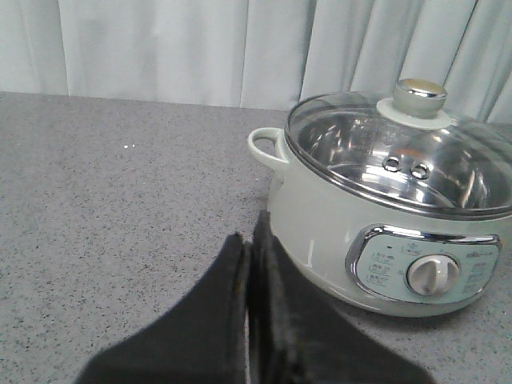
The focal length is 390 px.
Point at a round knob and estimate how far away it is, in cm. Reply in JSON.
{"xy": [433, 274], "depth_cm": 30.8}
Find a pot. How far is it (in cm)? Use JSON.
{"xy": [390, 198], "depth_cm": 30.0}
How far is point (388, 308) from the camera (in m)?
0.346
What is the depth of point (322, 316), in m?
0.075
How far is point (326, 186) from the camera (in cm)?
32.4
